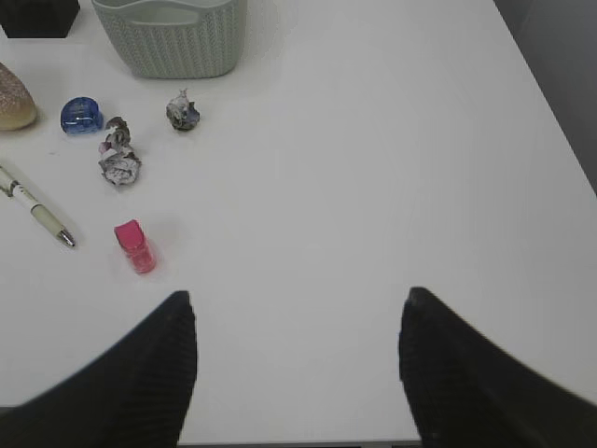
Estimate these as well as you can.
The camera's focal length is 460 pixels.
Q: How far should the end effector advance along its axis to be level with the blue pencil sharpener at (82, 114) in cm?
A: 36.4 centimeters
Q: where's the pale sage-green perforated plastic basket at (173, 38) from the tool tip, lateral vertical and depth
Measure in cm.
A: left: 11.7 centimeters, up: 3.5 centimeters, forward: 39.9 centimeters
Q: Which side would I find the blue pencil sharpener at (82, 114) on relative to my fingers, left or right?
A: left
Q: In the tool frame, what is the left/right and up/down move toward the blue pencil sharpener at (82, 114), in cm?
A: left: 20.6 centimeters, down: 3.3 centimeters
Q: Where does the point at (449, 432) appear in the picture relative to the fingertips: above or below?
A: below
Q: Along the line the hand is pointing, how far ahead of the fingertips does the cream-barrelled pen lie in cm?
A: 26.5 centimeters
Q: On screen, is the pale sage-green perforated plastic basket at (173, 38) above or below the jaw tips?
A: above
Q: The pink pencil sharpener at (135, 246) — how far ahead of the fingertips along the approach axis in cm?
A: 20.6 centimeters
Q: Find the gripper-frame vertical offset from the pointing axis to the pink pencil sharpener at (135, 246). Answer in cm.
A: down: 9.8 centimeters
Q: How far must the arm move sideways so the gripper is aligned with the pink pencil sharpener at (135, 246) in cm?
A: left: 11.7 centimeters
